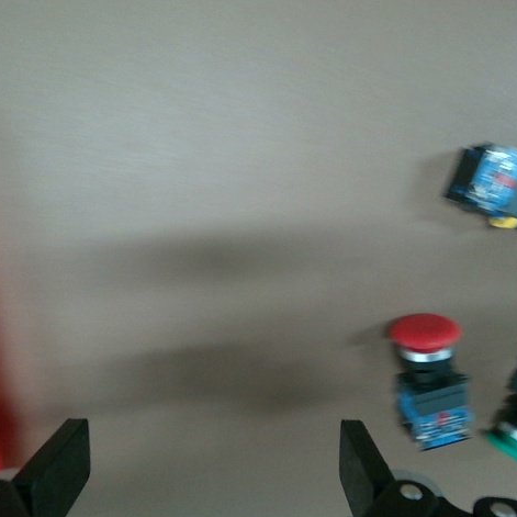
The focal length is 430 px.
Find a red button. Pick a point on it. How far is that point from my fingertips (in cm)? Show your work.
Where the fingertips would meet: at (215, 429), depth ≈ 16.4 cm
Red button: at (423, 332), depth ≈ 25.4 cm
Ahead = object depth − fingertip depth = 25.4 − 16.4 = 9.0 cm
Right of the fingertips ≈ 11.8 cm
Down from the fingertips ≈ -2.4 cm
Straight-line distance = √(ahead² + right² + down²) = √(9.0² + 11.8² + (-2.4)²) = 15.0 cm
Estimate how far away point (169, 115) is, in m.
0.238
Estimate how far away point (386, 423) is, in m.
0.286
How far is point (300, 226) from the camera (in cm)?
25.7
